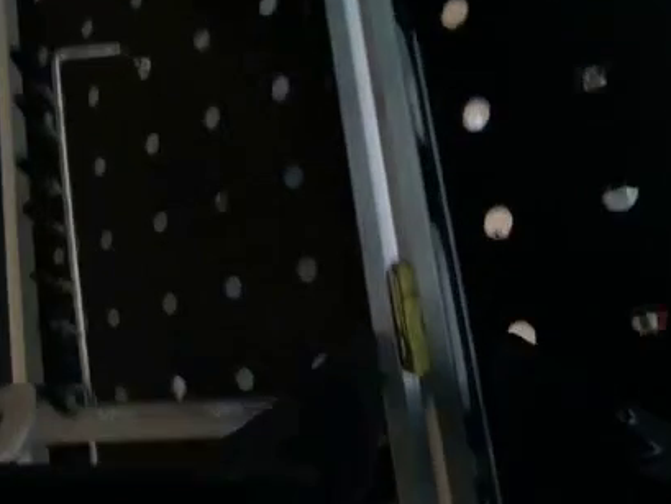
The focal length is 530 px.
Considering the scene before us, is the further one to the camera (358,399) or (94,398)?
(94,398)

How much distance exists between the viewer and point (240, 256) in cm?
18.9

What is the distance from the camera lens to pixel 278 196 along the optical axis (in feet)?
0.601

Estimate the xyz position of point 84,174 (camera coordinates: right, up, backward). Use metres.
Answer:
(-0.106, 0.033, -0.234)

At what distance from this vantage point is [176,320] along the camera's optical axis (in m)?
0.202

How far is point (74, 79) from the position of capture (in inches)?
9.52

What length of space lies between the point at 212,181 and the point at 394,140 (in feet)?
0.281

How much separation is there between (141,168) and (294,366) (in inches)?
4.10

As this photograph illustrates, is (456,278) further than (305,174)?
No

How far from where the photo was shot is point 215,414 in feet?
0.576

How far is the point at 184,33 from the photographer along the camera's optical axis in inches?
8.29

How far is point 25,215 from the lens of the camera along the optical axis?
24.9cm

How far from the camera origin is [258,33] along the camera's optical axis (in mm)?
192

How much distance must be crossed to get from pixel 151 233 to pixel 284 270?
0.064 meters

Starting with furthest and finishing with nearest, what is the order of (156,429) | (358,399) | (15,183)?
(15,183), (156,429), (358,399)

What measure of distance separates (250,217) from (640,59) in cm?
12.7

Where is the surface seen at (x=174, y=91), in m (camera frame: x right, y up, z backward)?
(-0.062, 0.062, -0.211)

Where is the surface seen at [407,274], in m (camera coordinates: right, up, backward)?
(0.018, -0.006, -0.128)

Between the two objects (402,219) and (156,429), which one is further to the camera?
(156,429)

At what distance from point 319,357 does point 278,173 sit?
0.063 metres

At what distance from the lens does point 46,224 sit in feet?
0.801

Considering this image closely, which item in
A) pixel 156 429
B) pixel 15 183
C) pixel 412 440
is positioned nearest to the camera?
pixel 412 440

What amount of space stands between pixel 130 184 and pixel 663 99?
189mm
